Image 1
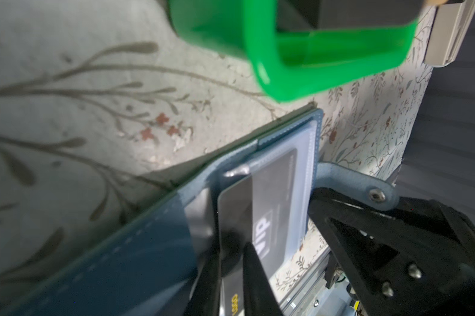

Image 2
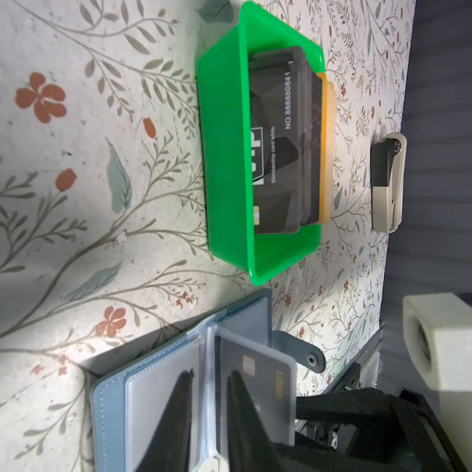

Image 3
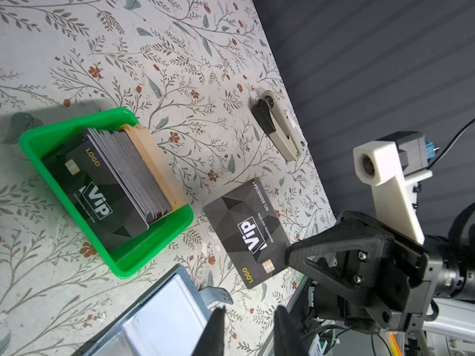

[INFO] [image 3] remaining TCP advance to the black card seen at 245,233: 10 cm
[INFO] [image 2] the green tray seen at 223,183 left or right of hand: right
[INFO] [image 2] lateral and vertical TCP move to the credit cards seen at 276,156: 4 cm right, 6 cm up
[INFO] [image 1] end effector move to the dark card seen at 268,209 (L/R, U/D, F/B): 2 cm right, 1 cm up, 2 cm forward
